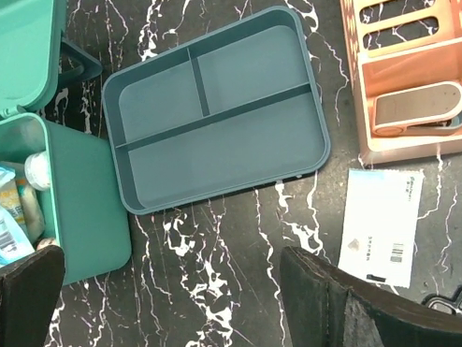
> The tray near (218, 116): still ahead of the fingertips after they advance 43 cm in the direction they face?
nope
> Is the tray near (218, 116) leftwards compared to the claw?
nope
